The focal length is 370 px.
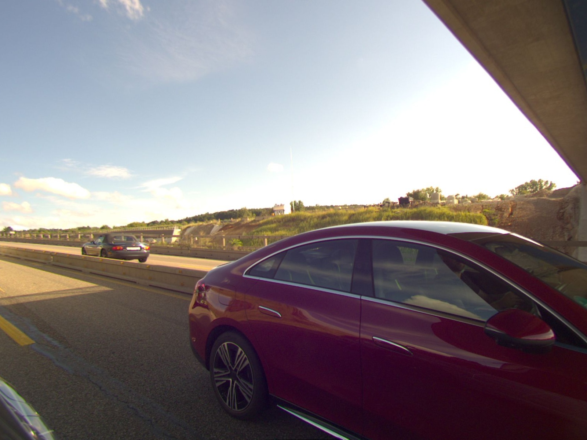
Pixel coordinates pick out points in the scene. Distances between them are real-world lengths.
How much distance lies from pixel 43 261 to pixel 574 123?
2564cm

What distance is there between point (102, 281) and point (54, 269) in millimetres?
4766

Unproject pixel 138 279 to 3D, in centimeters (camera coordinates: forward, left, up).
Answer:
(936, 389, -146)

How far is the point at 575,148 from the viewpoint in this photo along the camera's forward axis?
23.8m

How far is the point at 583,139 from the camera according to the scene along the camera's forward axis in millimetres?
21634

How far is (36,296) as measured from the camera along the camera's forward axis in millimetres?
7840

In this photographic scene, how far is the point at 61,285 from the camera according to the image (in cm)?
955

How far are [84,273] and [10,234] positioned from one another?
174 ft

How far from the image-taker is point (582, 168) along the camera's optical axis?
3139cm

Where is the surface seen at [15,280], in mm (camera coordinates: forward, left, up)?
(10562, 7775, -1641)

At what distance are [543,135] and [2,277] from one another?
83.4 feet

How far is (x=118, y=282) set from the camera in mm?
9842

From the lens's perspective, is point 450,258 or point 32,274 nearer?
point 450,258

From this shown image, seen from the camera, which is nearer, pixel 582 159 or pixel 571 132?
pixel 571 132

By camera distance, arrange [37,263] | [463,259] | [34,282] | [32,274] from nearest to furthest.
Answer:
[463,259]
[34,282]
[32,274]
[37,263]

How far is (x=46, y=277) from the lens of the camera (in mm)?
11064

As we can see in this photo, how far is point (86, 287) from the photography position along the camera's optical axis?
29.4 ft

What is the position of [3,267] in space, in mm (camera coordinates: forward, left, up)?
(14229, 10908, -1745)

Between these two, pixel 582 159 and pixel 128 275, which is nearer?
pixel 128 275

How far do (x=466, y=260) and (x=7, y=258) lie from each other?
21984 millimetres

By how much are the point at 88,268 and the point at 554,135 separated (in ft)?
79.9

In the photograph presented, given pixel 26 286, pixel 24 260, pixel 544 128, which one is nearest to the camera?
pixel 26 286

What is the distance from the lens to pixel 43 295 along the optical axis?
316 inches
